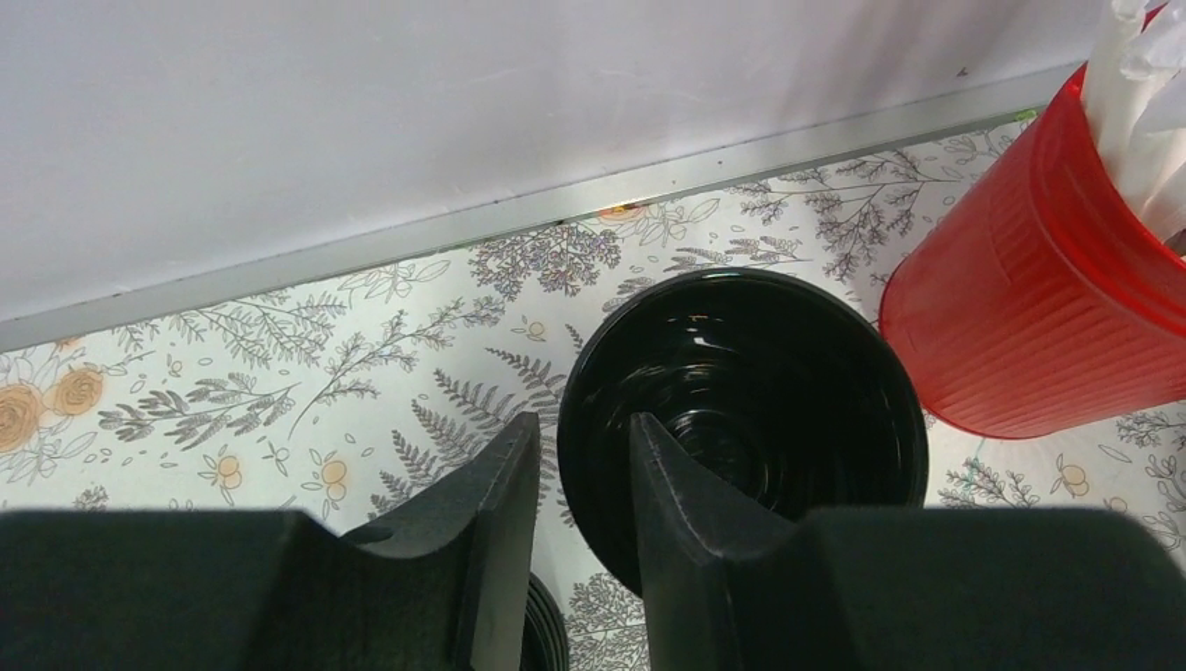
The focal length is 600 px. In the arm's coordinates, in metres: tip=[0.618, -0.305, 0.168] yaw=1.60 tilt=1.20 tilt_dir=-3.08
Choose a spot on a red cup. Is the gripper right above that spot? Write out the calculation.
Red cup: at (1035, 297)
Spot straight below the gripper: (588, 421)
Gap right in the image ≈ 0.136 m
Gap up in the image ≈ 0.043 m
Image right, in the arm's axes = (cos(yaw), sin(yaw)) = (cos(1.60), sin(1.60)) = (-0.029, 1.000)
Image up, in the arm's axes = (-sin(yaw), cos(yaw)) = (-1.000, -0.029)
Move = gap right * image right + gap up * image up = 0.136 * (-0.029, 1.000) + 0.043 * (-1.000, -0.029) = (-0.047, 0.135) m
Goal = tip + move = (0.618, -0.305) + (-0.047, 0.135) = (0.571, -0.170) m
Distance to move = sqrt((-0.047)^2 + 0.135^2) = 0.143 m
Lined up (within 0.02 m)? 0.143 >= 0.02, so no
